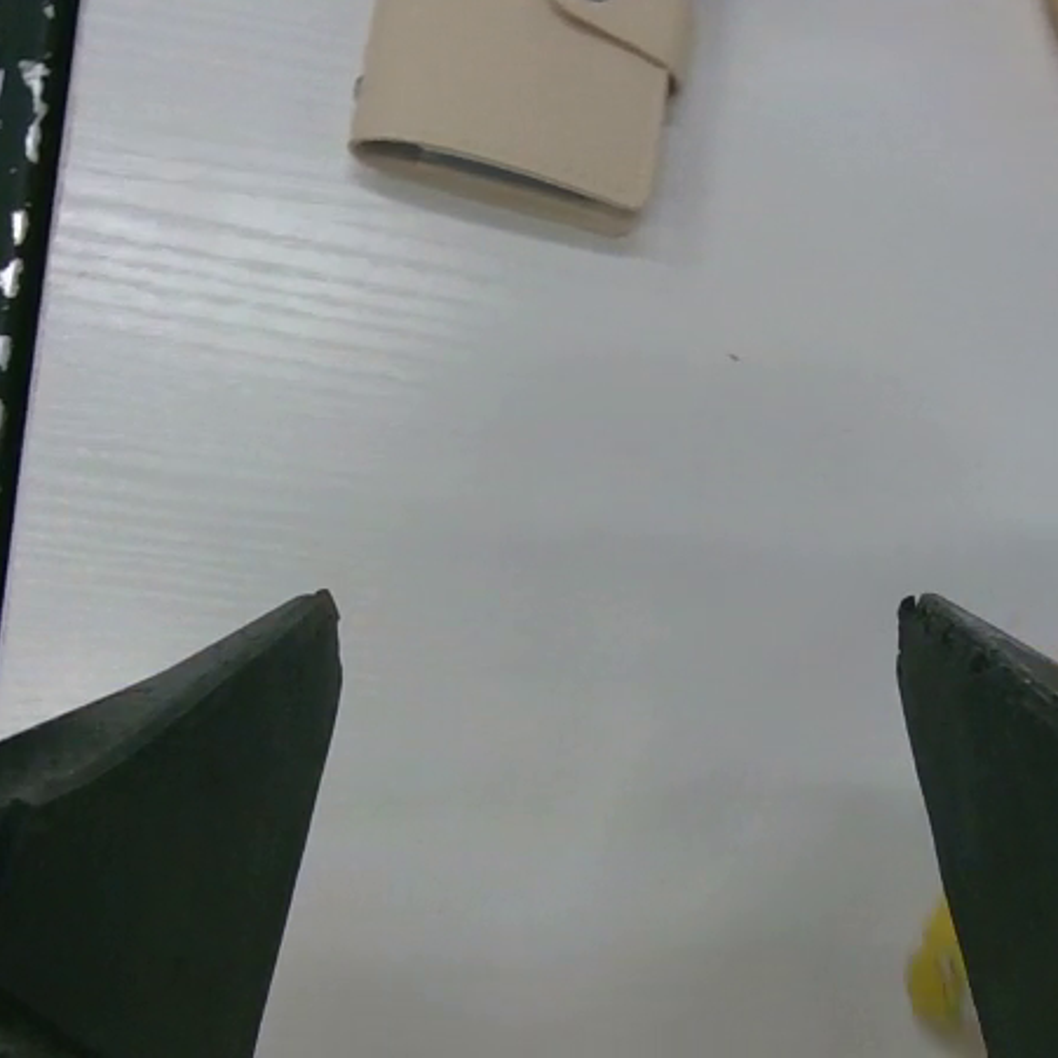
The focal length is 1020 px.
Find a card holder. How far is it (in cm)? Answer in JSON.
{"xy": [531, 26], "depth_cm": 25.1}
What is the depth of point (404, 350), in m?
0.256
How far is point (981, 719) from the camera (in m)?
0.113
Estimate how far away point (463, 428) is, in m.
0.258
